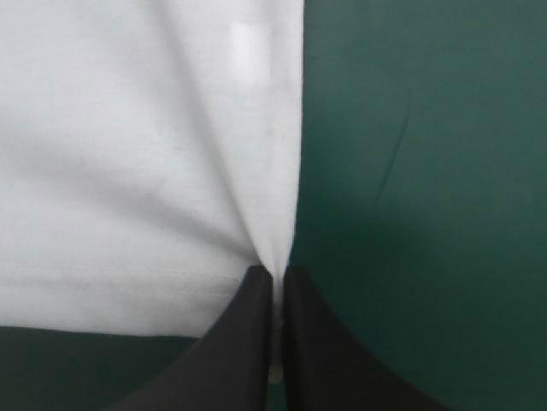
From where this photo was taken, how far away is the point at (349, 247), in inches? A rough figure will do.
7 inches.

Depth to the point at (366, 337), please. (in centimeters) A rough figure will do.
17 centimeters.

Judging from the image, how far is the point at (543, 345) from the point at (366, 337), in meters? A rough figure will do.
0.07 meters.

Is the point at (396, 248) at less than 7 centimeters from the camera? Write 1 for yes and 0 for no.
0

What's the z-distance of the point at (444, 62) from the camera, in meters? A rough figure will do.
0.16 meters.

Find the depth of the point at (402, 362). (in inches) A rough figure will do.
7 inches.

